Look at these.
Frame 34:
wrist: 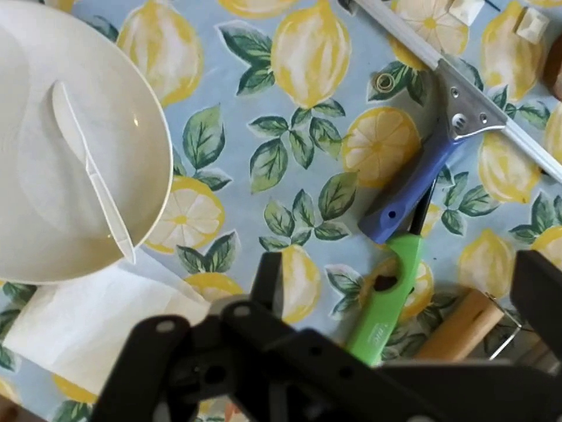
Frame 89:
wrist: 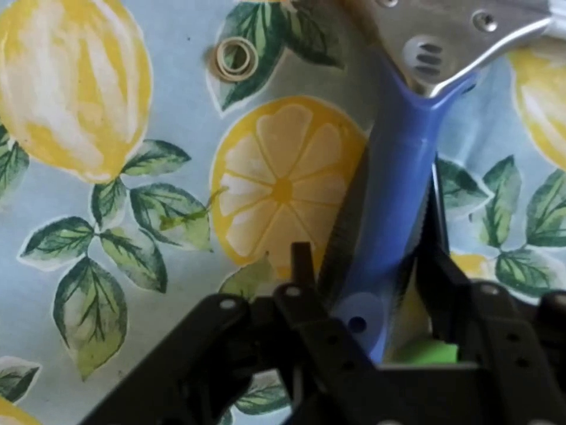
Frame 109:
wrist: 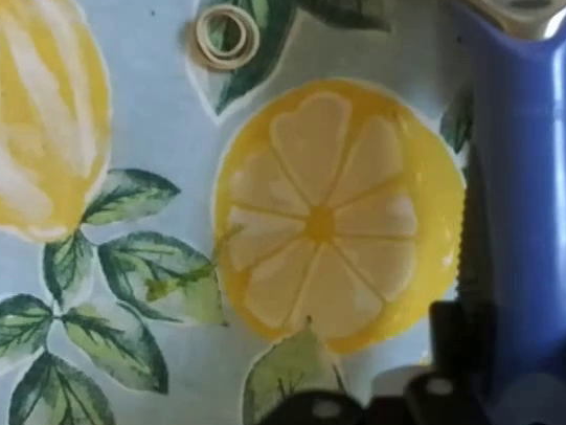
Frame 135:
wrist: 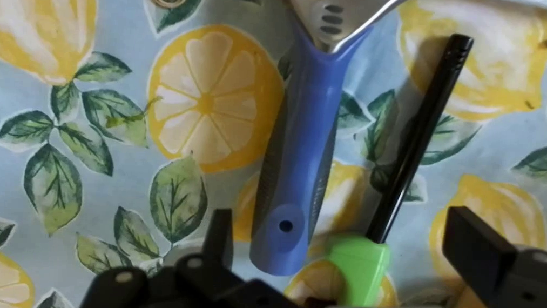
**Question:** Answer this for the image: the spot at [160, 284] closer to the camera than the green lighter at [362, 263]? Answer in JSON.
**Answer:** {"result": true}

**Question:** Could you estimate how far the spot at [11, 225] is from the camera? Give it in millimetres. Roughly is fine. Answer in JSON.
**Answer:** {"result_mm": 234}

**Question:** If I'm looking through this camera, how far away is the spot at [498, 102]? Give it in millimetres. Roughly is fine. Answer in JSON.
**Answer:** {"result_mm": 215}

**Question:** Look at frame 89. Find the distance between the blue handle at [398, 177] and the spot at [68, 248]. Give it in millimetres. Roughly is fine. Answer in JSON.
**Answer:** {"result_mm": 145}

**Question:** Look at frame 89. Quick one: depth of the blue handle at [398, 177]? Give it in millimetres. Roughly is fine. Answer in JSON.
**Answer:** {"result_mm": 150}

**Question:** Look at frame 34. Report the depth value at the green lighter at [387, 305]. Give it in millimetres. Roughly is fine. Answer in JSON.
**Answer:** {"result_mm": 422}

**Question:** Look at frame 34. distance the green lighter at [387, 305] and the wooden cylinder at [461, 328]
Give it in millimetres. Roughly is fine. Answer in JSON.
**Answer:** {"result_mm": 84}

